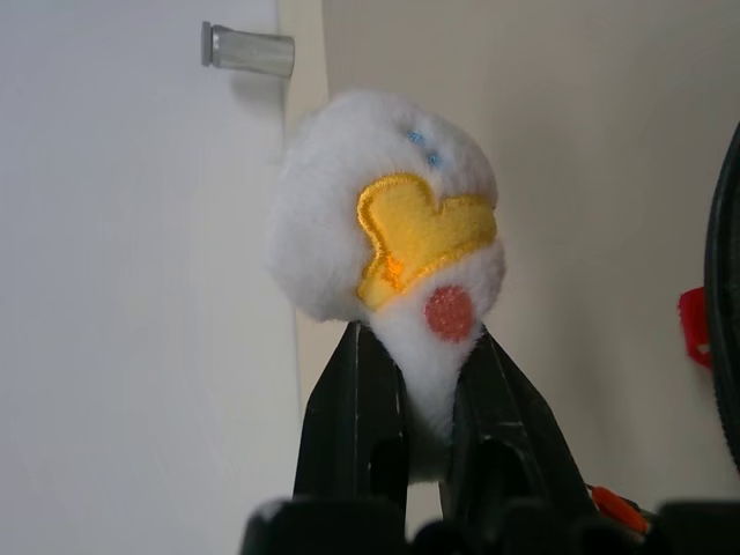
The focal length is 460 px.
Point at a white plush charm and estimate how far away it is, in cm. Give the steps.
Pixel: (382, 195)
Edges: (268, 246), (486, 312)
Size in the image = sqrt((486 - 268)**2 + (312 - 246)**2) = 228 px
Actual size ~ 3.7 cm
Depth = focal length * actual size / size in the image = 460 * 3.7 / 228 = 7.5 cm
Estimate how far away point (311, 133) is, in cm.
7.5
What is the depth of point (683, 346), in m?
0.126
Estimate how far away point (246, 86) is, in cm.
58.0
